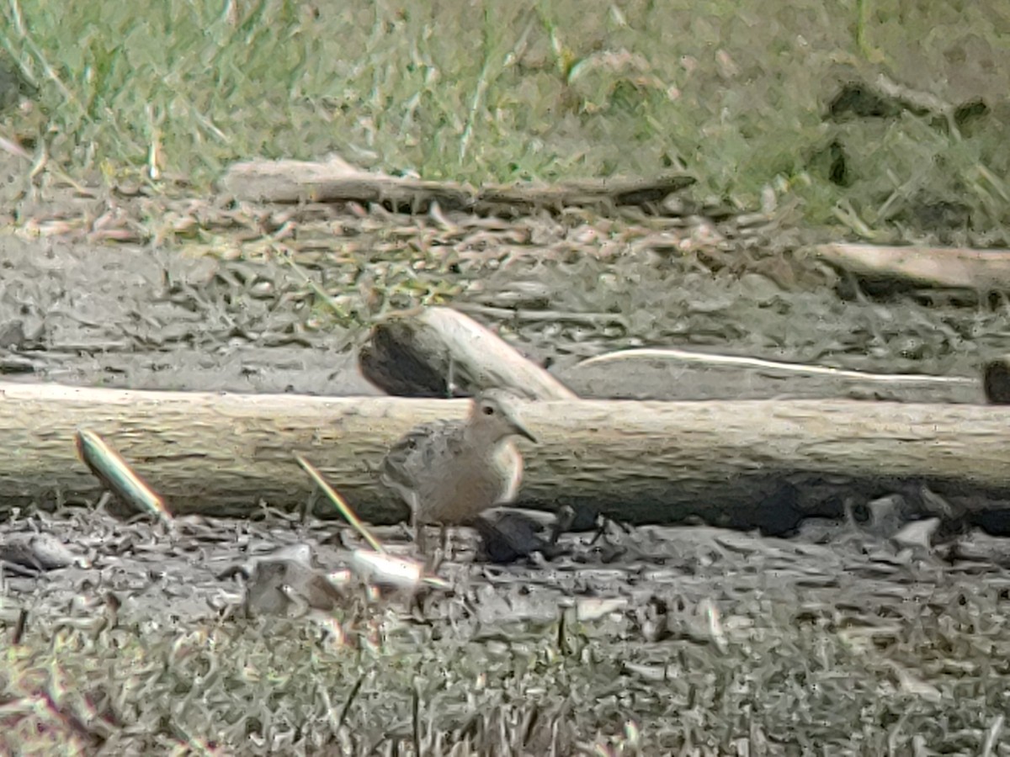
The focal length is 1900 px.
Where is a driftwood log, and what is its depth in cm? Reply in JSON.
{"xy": [443, 193], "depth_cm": 153.8}
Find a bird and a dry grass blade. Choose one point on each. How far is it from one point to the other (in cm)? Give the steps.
Bird: pixel (458, 465), depth ~ 144.9 cm
Dry grass blade: pixel (340, 504), depth ~ 144.9 cm
Difference in the image plane ~ 9.4 cm
Depth difference = 144.9 - 144.9 = 0.0 cm
Distance = sqrt(difference in the image plane**2 + depth difference**2) = sqrt(9.4**2 + 0.0**2) = 9.4 cm
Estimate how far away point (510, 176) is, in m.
1.536
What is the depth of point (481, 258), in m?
1.538
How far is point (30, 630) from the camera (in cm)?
145.4
